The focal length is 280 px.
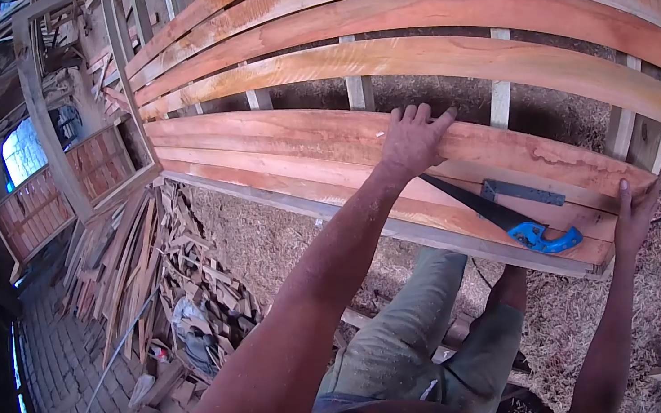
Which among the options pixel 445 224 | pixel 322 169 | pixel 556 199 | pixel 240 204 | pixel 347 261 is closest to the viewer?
pixel 347 261

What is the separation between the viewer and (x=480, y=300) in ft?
3.449

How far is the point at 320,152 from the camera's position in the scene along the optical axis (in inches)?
27.21

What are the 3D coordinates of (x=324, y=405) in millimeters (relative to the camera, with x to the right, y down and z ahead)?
(-14, 385, 432)

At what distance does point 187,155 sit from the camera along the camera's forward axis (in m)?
1.050

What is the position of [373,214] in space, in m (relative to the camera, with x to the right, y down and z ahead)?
(0.059, 0.011, 0.375)

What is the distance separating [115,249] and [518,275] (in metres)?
2.774

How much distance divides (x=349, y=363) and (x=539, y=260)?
0.492m

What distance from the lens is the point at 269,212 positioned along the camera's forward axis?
141.9 centimetres

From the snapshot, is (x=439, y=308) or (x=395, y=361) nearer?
(x=395, y=361)

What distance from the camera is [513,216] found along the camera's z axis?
495mm

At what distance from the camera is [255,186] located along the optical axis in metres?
0.918

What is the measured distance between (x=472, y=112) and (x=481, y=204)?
1.220ft

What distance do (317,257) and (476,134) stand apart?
1.138 feet

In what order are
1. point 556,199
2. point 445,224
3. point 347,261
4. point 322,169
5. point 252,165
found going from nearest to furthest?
1. point 347,261
2. point 556,199
3. point 445,224
4. point 322,169
5. point 252,165

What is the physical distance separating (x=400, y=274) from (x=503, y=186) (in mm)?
830

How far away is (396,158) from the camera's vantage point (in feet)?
1.442

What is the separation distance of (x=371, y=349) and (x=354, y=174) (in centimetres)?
40.6

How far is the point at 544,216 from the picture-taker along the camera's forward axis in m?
0.454

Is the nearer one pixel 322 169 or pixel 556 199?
pixel 556 199

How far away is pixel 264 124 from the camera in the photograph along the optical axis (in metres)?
0.696

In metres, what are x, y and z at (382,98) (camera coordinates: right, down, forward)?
(0.176, -0.368, 0.876)

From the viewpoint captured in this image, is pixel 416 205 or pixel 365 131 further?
pixel 416 205
